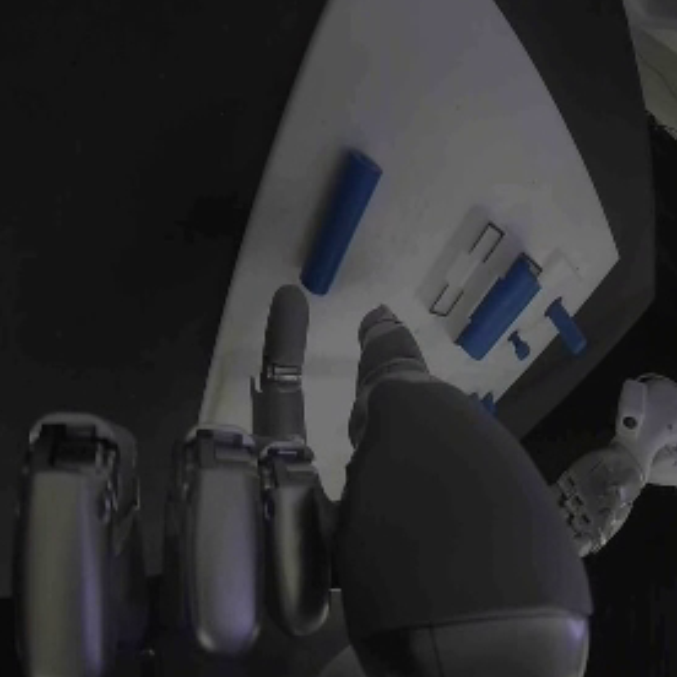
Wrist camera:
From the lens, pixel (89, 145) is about 8.7cm away.
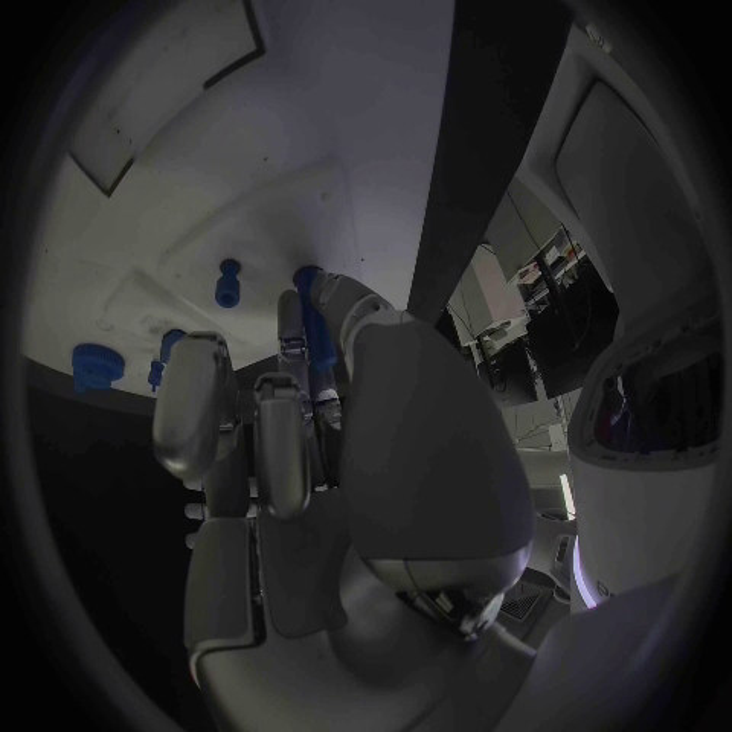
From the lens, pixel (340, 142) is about 6.9cm away.
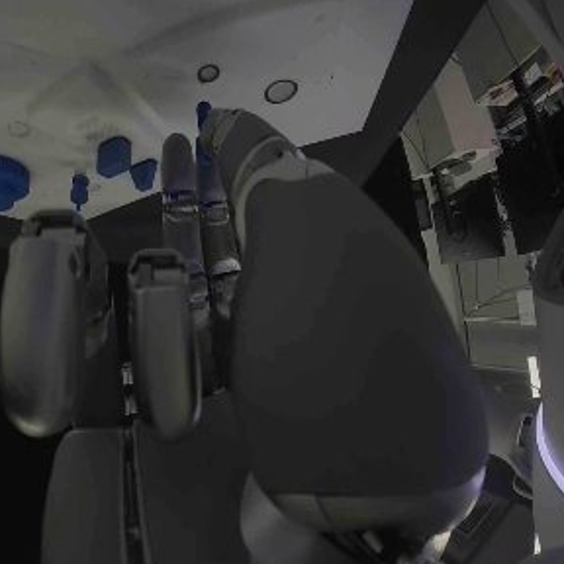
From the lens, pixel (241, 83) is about 13.4cm away.
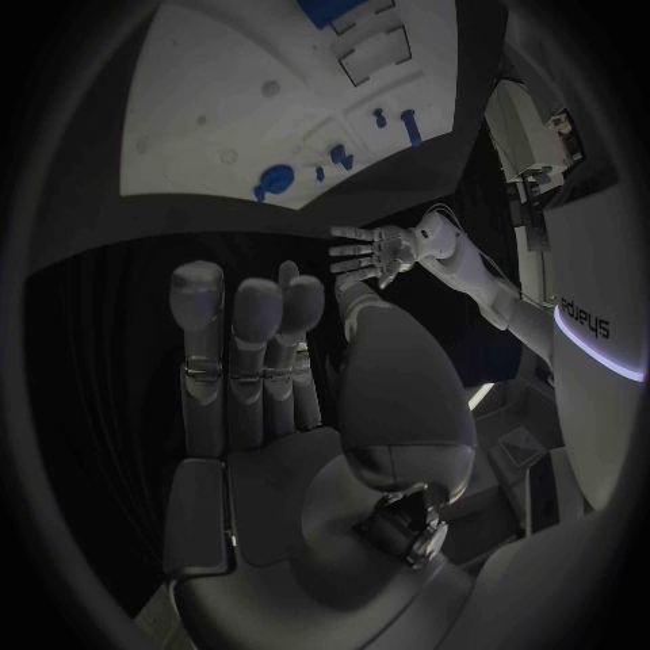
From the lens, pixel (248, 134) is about 16.9cm away.
